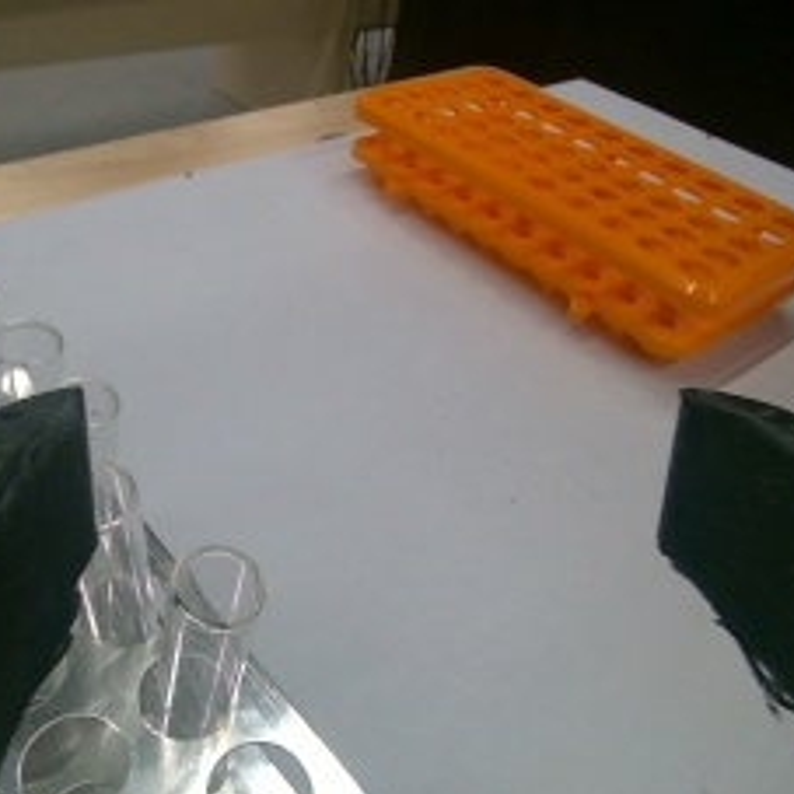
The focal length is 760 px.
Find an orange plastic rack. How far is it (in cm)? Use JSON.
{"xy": [669, 253], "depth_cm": 34.3}
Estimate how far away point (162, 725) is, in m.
0.142
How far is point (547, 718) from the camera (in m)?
0.227
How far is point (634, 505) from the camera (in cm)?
29.4
